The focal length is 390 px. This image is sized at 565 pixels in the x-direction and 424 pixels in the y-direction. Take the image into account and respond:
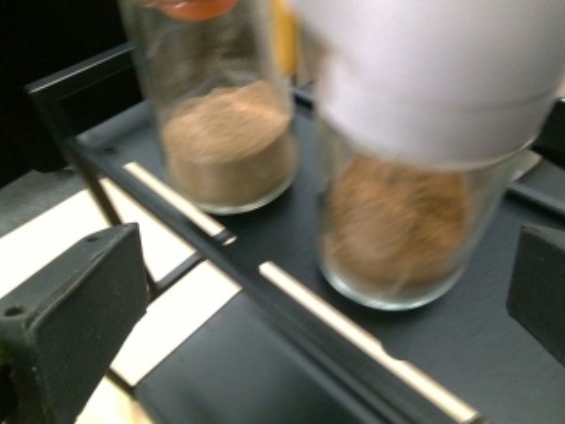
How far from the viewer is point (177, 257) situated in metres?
0.566

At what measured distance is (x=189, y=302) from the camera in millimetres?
513

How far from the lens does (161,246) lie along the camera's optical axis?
0.580 m

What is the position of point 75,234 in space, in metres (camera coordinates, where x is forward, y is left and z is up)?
(0.603, 0.323, -0.034)

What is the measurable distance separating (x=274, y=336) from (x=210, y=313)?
9.1 cm

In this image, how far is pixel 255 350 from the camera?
0.464m

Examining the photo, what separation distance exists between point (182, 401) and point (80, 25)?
1035 millimetres

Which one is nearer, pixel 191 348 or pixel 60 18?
pixel 191 348

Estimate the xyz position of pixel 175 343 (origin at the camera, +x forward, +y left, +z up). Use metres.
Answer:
(0.476, 0.132, -0.162)

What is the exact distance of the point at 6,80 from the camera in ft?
3.309

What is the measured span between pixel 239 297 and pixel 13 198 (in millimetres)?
1197

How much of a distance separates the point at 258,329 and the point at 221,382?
0.075 meters

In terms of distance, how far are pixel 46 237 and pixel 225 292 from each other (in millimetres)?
306

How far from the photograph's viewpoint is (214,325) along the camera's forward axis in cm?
48.6

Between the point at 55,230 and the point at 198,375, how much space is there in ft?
1.134

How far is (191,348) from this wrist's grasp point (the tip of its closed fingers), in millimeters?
408

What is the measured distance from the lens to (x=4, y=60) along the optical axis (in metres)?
0.980

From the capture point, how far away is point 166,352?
468 millimetres

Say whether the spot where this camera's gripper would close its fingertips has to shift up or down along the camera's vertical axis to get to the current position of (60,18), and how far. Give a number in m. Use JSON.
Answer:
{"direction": "up", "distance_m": 0.508}

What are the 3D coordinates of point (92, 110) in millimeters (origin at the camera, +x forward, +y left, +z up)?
(1182, 581, 311)

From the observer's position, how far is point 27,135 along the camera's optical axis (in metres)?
1.124
